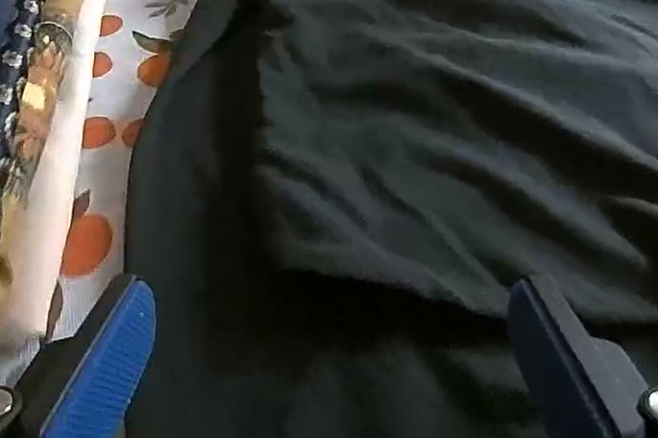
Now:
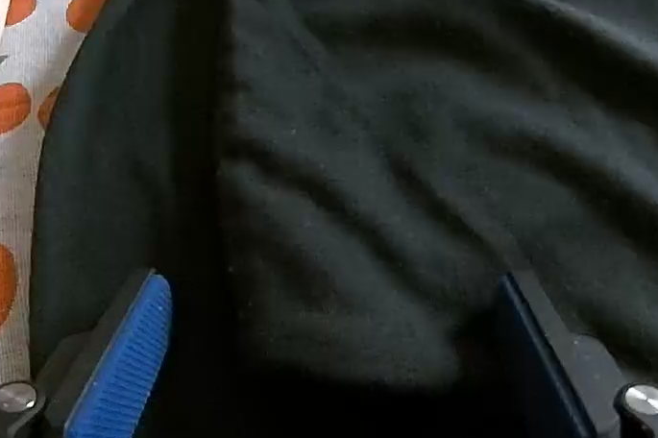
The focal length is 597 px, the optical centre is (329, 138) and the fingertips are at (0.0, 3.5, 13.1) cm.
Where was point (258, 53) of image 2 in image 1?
[278, 103]
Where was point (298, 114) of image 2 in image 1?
[305, 142]
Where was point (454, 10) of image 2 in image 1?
[409, 80]
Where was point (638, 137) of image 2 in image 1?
[530, 164]
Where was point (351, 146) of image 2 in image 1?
[337, 161]
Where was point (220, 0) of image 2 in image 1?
[252, 68]
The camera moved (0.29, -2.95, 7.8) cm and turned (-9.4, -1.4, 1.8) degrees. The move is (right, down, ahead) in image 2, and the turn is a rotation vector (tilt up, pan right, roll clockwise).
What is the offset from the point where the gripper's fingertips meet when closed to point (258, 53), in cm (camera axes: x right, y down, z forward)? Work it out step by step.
In image 1: (278, 103)
Lens distortion: small
Without the rotation = (278, 103) rotated by (9.4, 1.4, -1.8) degrees = (289, 4)
Parallax in y = 4 − 53 = -49 px
Pixels from centre = 4 − 138 = -134 px
Depth = (focal length × move down − pixels from centre × move ahead) ÷ parallax = (597 × (-2.95) − (-134) × 7.8) ÷ (-49) = (-1761.15 − (-1045.2)) ÷ (-49) = -715.95 ÷ (-49) = 14.6 cm
Right of the camera = (x − centre x) × depth ÷ focal length = (258 − 329) × 14.6 ÷ 597 = -1.7 cm
Down from the camera = (y − centre y) × depth ÷ focal length = (53 − 138) × 14.6 ÷ 597 = -2.1 cm
From the fingertips = (right, down, depth) − fingertips = (-1.7, -2.1, 14.6) − (0.0, 3.5, 13.1) = (-1.7, -5.6, 1.5) cm
Between the fingers? no
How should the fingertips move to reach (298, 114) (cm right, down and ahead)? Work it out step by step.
In image 1: (305, 142)
Lens distortion: small
Without the rotation = (305, 142) rotated by (9.4, 1.4, -1.8) degrees = (318, 44)
Parallax in y = 44 − 114 = -70 px
Pixels from centre = 44 − 138 = -94 px
Depth = (focal length × move down − pixels from centre × move ahead) ÷ parallax = (597 × (-2.95) − (-94) × 7.8) ÷ (-70) = (-1761.15 − (-733.2)) ÷ (-70) = -1027.95 ÷ (-70) = 14.7 cm
Right of the camera = (x − centre x) × depth ÷ focal length = (298 − 329) × 14.7 ÷ 597 = -0.8 cm
Down from the camera = (y − centre y) × depth ÷ focal length = (114 − 138) × 14.7 ÷ 597 = -0.6 cm
From the fingertips = (right, down, depth) − fingertips = (-0.8, -0.6, 14.7) − (0.0, 3.5, 13.1) = (-0.8, -4.1, 1.6) cm
Between the fingers? no
